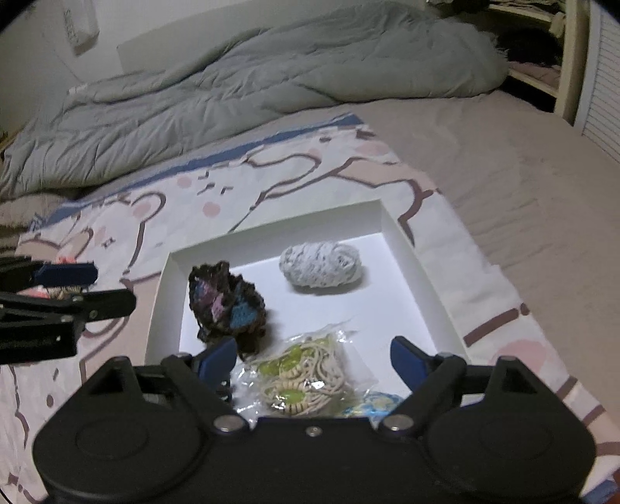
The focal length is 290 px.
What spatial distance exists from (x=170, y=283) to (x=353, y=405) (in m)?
0.246

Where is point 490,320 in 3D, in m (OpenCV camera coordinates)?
(0.169, 0.049, 0.240)

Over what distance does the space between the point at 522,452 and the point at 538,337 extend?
242 mm

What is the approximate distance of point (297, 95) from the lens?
0.670 meters

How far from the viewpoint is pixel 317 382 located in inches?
7.83

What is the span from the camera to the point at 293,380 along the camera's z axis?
205 mm

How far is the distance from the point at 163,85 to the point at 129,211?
2.026 ft

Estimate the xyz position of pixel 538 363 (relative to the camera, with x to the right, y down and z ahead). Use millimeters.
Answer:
(198, 84, 191)

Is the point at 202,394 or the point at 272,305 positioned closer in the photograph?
the point at 202,394

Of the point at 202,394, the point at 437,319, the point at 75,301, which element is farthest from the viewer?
the point at 437,319

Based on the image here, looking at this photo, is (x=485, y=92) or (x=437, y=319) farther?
(x=485, y=92)

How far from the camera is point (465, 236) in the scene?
319 mm

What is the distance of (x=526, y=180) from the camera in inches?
16.44

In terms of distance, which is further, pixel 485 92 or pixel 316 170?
pixel 485 92

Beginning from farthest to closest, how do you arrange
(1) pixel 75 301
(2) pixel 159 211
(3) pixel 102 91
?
(3) pixel 102 91 > (2) pixel 159 211 > (1) pixel 75 301

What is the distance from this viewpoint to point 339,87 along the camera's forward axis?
67.4 cm

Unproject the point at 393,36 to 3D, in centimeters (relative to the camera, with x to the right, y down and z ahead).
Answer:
(26.8, -81.2, 73.2)

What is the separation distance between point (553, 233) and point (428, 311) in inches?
11.51

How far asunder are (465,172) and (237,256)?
416 mm

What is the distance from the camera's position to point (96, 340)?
298 mm

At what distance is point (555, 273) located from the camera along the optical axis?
29.0 cm

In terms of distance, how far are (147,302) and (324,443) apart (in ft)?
1.194

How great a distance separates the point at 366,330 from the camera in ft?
0.885
